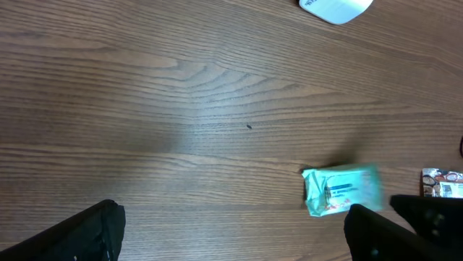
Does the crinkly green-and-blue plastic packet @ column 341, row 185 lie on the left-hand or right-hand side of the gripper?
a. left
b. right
b
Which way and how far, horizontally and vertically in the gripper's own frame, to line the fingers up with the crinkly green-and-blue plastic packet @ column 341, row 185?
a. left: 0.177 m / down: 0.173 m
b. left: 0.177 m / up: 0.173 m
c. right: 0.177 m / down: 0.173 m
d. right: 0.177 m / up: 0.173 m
c
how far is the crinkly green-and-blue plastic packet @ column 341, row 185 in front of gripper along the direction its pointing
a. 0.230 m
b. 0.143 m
a
